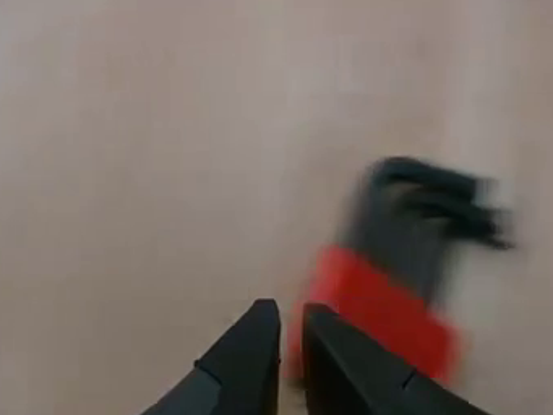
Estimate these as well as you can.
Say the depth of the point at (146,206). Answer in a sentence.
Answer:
The camera is 4.9 inches from the point at (146,206).
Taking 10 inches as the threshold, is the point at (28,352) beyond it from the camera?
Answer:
no
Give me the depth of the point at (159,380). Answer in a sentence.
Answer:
The camera is 4.6 inches from the point at (159,380).
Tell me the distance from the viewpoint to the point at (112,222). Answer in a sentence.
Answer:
The camera is 4.8 inches from the point at (112,222).
